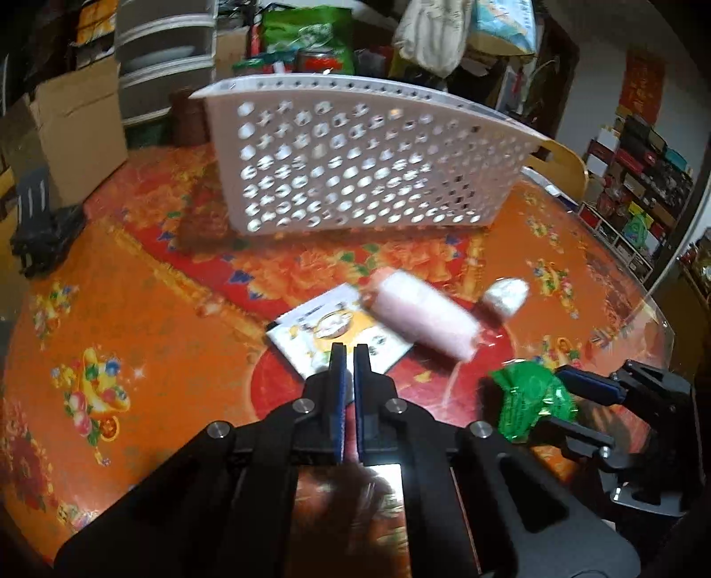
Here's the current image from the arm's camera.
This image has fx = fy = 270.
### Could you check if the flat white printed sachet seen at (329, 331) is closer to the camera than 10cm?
No

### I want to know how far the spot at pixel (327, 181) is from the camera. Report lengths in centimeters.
17.7cm

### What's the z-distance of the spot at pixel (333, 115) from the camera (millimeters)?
140mm

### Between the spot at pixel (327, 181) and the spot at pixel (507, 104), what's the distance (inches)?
107.8in

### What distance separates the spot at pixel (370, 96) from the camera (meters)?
0.134m

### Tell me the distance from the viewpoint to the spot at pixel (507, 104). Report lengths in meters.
1.827m

